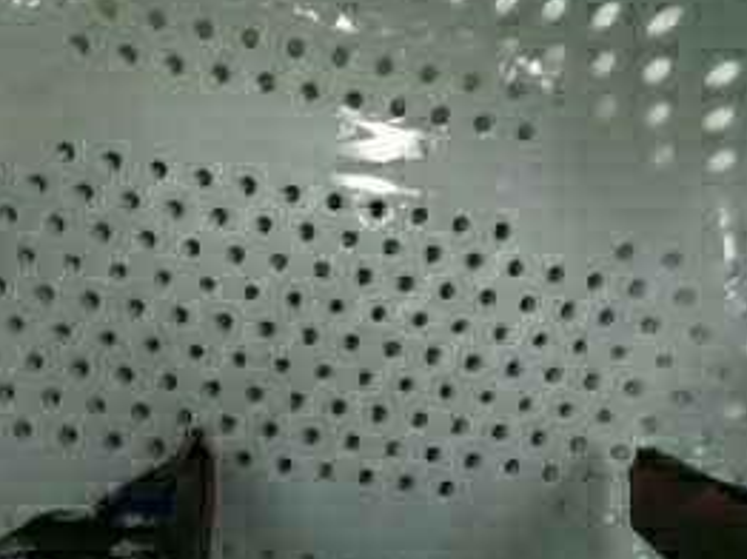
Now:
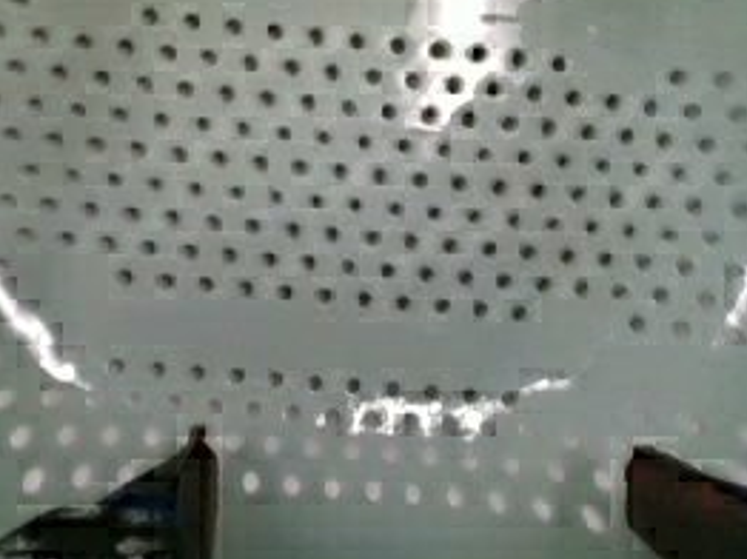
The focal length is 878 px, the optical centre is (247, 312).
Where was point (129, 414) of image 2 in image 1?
out of view
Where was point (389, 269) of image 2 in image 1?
out of view
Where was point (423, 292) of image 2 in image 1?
out of view
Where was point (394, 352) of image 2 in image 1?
out of view
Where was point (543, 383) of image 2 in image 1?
out of view
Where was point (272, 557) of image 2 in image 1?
out of view
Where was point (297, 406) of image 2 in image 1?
out of view
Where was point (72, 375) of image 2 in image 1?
out of view
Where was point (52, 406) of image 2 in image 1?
out of view
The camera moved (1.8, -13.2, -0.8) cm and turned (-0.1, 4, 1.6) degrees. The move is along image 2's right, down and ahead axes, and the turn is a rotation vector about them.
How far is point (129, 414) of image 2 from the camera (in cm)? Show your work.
Match in image 1: out of view, so can't triangulate
Estimated depth ≈ 18.8 cm
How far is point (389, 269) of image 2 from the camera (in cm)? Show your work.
Match in image 1: out of view, so can't triangulate
Estimated depth ≈ 18.9 cm
